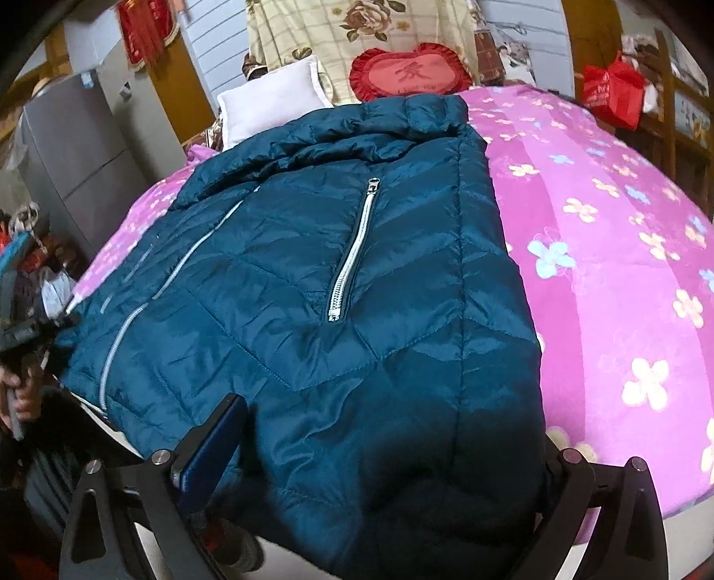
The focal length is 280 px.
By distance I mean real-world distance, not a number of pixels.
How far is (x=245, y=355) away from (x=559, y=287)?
18.4 cm

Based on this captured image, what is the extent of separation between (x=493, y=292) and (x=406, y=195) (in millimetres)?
113

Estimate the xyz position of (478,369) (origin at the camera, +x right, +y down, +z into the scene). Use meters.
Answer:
(0.047, 0.030, 0.097)

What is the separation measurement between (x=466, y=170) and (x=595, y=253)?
0.123 meters

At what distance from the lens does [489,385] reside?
9.0 centimetres

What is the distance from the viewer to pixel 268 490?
3.35 inches

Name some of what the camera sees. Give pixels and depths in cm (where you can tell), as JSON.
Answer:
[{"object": "grey cabinet", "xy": [70, 153]}, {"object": "pink flowered bedspread", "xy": [607, 266]}, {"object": "white pillow", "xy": [270, 103], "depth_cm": 79.1}, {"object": "red heart cushion", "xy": [412, 71]}]

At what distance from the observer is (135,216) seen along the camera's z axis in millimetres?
705

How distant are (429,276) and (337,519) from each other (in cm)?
11.5

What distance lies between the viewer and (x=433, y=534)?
5.7 cm

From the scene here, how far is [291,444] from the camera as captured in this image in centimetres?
9.6

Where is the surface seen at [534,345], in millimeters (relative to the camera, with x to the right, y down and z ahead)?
(76, 22, 101)

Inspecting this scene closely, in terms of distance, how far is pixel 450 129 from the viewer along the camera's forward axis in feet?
0.926

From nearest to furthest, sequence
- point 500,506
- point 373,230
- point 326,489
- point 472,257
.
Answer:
point 500,506
point 326,489
point 472,257
point 373,230

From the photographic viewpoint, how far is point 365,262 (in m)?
0.162

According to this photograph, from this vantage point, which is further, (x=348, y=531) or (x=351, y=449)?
(x=351, y=449)

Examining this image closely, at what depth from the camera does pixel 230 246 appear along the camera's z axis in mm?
225

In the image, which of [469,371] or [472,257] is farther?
[472,257]
